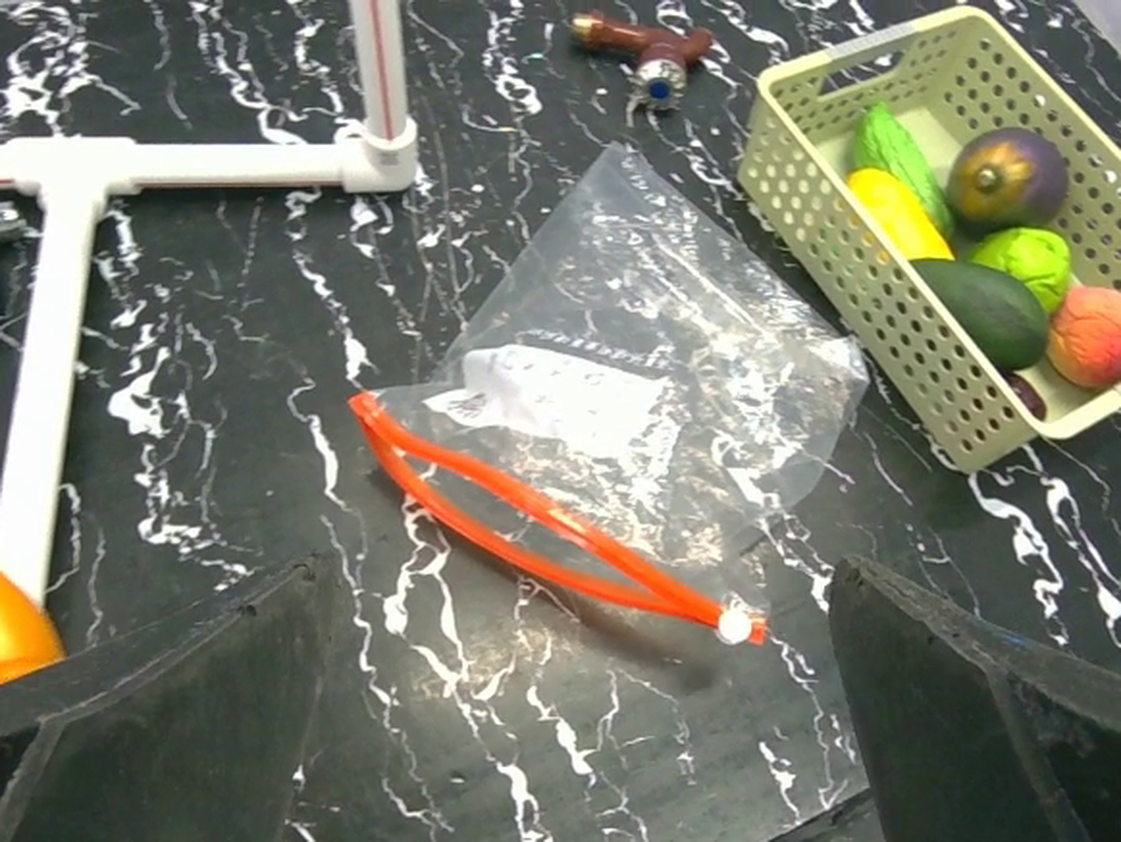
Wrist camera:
(1) Approaching the avocado @ (990, 303) to sweep it apart from the handle @ (667, 598): come at it from the left or right, in camera terms?
Solution: Left.
(2) If I'm looking into the lens and want the handle @ (667, 598) moved next to the avocado @ (990, 303), do I move it to my left or right?
Solution: Left.
